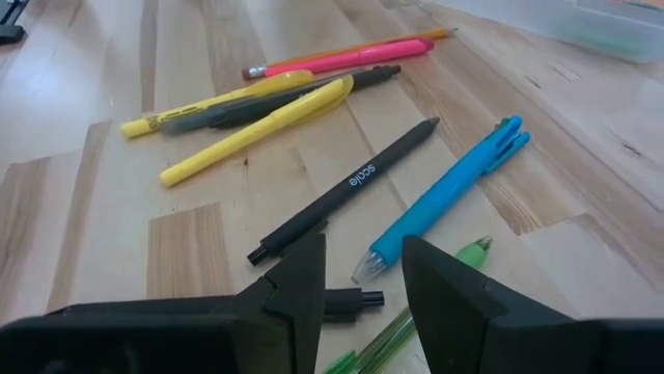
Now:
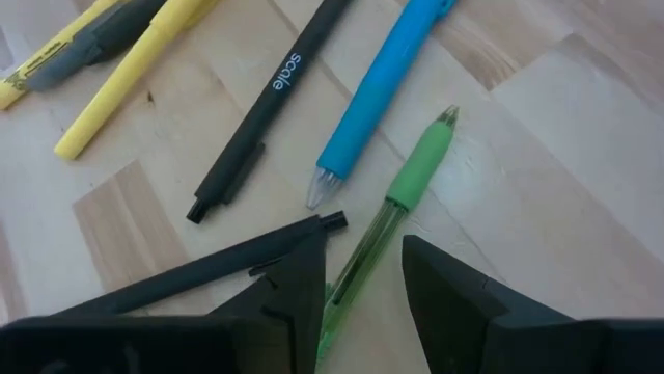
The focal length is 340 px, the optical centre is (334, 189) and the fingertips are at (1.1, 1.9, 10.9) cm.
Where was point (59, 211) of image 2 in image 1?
[138, 221]
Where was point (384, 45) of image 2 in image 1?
[440, 179]
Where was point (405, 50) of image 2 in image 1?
[456, 186]
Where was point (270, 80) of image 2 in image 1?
[347, 177]
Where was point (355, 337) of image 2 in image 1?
out of view
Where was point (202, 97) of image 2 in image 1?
[287, 174]
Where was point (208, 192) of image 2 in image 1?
[272, 242]
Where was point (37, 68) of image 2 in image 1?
[172, 118]
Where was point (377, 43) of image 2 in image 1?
[434, 177]
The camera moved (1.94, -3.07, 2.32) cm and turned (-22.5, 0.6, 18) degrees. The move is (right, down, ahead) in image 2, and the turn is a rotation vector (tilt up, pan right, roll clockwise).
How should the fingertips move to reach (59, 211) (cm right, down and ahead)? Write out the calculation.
In image 1: (138, 221)
Lens distortion: small
With the camera's turn undone = (138, 221) rotated by (22.5, -0.6, -18) degrees = (131, 149)
Disparity in x = 131 - 59 = 72 px
Pixels from centre = 131 - 334 = -203 px
Depth = (focal length * move right - pixels from centre * move ahead) / disparity = (340 * 1.94 - (-203) * 2.32) / 72 = (659.6 - (-470.96)) / 72 = 1130.56 / 72 = 15.7 cm
Right of the camera ~ -12.9 cm
Down from the camera ~ 1.0 cm
From the fingertips = (right, down, depth) - fingertips = (-12.9, 1.0, 15.7) - (1.1, 1.9, 10.9) = (-14.0, -0.9, 4.8) cm
Between the fingers? no
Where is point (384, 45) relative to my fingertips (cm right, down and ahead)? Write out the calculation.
In image 1: (440, 179)
Lens distortion: small
With the camera's turn undone = (440, 179) rotated by (22.5, -0.6, -18) degrees = (416, 2)
Disparity in y = 2 - 45 = -43 px
Pixels from centre = 2 - 189 = -187 px
Depth = (focal length * move down - pixels from centre * move ahead) / disparity = (340 * (-3.07) - (-187) * 2.32) / (-43) = (-1043.8 - (-433.84)) / (-43) = -609.96 / (-43) = 14.2 cm
Right of the camera = (x - centre x) * depth / focal length = (384 - 334) * 14.2 / 340 = 2.1 cm
Down from the camera = (y - centre y) * depth / focal length = (45 - 189) * 14.2 / 340 = -6.0 cm
From the fingertips = (right, down, depth) - fingertips = (2.1, -6.0, 14.2) - (1.1, 1.9, 10.9) = (1.0, -7.9, 3.3) cm
Between the fingers? no
